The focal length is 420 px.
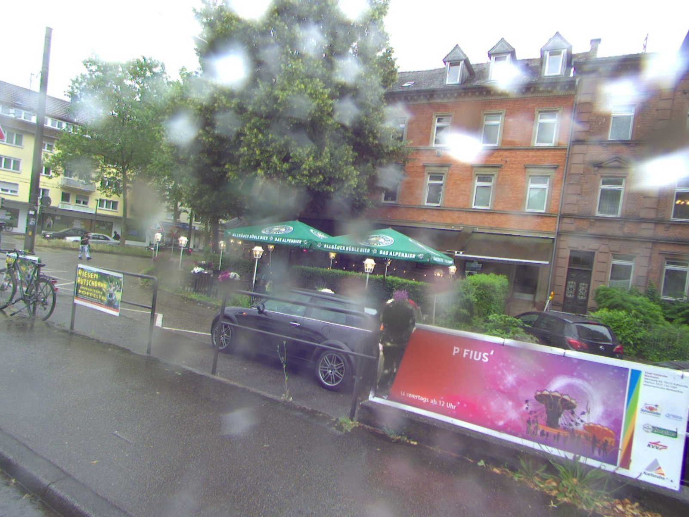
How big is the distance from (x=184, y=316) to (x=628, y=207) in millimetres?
21099

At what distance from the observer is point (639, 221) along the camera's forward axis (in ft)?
69.3

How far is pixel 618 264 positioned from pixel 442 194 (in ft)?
31.3

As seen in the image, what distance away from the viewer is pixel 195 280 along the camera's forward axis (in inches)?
678

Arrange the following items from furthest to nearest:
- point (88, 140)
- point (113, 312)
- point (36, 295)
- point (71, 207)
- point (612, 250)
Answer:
1. point (71, 207)
2. point (88, 140)
3. point (612, 250)
4. point (36, 295)
5. point (113, 312)

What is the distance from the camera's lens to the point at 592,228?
22024 millimetres

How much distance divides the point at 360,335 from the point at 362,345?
0.48 ft

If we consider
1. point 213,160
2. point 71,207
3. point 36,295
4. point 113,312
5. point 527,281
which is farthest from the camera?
point 71,207

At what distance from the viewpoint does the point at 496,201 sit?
2420 cm

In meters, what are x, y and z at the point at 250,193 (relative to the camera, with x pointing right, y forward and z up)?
(-4.13, 18.62, 2.77)

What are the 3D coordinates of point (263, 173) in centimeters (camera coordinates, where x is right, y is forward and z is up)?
(-343, 1787, 343)

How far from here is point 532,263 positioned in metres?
20.3

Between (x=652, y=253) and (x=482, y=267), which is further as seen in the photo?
(x=482, y=267)

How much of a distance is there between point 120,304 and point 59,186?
180 feet

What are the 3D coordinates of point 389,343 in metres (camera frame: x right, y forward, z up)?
(0.75, 7.17, -1.37)

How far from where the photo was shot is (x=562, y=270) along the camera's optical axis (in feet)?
73.8

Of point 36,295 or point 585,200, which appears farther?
point 585,200

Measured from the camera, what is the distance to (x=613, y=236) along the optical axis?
21.4 m

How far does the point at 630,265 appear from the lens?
843 inches

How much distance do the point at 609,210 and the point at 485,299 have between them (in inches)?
399

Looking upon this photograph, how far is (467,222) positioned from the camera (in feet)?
81.5

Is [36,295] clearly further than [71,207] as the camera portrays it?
No

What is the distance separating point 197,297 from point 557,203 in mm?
18612
